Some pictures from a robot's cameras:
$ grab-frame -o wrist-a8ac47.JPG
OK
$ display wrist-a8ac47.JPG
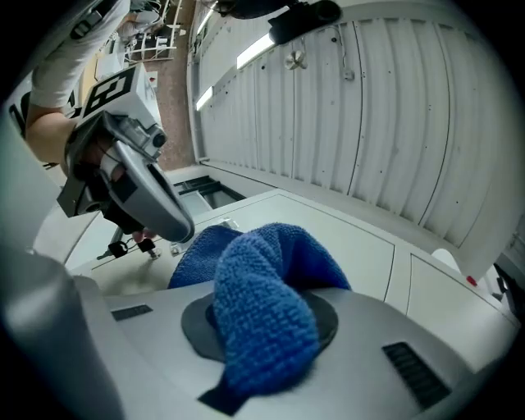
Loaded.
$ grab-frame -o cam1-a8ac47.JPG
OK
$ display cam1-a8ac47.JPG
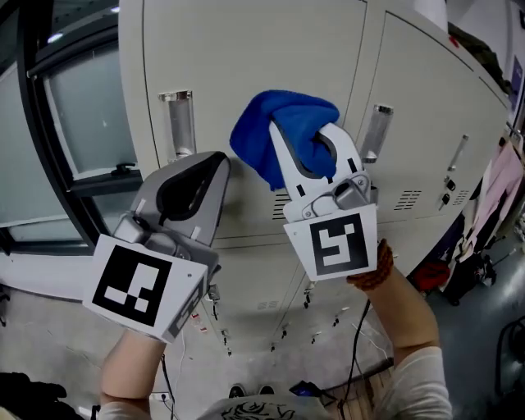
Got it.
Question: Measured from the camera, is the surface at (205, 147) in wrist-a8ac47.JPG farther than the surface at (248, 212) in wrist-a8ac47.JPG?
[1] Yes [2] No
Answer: [1] Yes

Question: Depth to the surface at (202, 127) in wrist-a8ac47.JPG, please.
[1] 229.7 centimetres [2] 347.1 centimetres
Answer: [2] 347.1 centimetres

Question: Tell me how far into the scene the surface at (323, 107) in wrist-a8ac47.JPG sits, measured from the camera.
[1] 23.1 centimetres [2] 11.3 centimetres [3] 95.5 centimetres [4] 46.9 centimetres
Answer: [3] 95.5 centimetres

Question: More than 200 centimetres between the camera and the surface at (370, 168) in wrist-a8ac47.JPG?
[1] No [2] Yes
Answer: [1] No

